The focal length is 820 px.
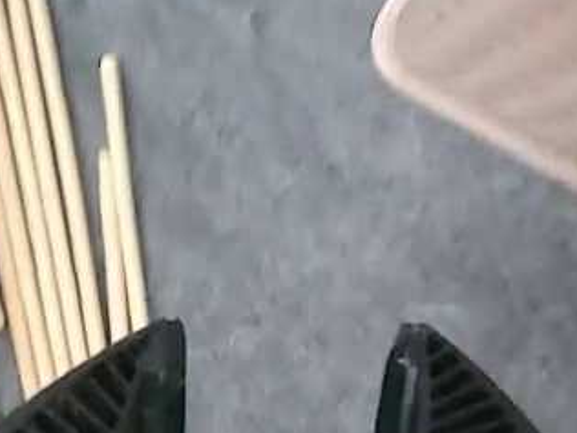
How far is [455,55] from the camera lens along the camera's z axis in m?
0.24

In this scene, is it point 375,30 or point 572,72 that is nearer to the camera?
point 572,72

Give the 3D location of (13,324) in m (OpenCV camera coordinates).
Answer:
(-0.092, 0.036, 0.273)

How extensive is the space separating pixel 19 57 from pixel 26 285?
0.252ft

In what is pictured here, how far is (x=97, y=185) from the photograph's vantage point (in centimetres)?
27.8

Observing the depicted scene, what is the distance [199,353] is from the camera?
27.9 cm

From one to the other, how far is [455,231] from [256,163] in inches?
2.85

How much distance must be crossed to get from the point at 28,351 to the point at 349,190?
12.1 cm

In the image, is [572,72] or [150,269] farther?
[150,269]

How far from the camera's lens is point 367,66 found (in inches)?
11.24

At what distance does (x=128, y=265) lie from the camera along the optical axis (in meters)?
0.27

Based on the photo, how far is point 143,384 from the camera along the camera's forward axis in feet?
0.38

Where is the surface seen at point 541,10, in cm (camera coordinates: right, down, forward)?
(5.4, -4.4, 18.0)

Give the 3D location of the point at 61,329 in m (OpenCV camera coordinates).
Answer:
(-0.076, 0.038, 0.274)

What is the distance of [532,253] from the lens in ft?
0.95

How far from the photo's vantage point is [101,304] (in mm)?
279

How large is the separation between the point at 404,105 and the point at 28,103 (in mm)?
128

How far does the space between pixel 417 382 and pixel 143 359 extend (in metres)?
0.04

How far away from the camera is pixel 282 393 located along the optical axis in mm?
281

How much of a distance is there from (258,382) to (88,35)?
0.13m
